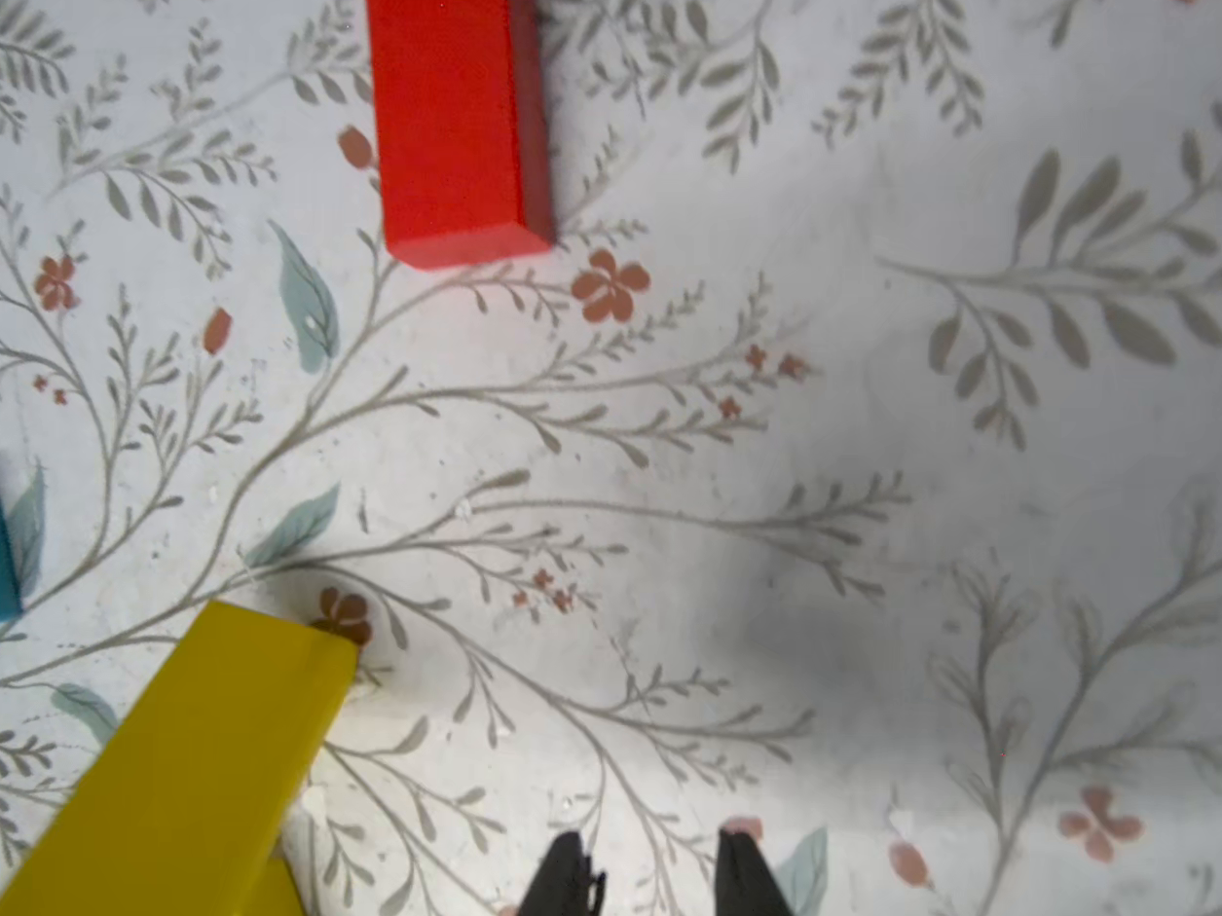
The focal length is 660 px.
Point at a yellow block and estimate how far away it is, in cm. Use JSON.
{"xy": [118, 910], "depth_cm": 9.8}
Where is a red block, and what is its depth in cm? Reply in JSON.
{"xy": [462, 135], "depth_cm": 12.0}
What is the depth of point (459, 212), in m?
0.120
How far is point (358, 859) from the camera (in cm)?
14.7
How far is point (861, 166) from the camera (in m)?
0.120
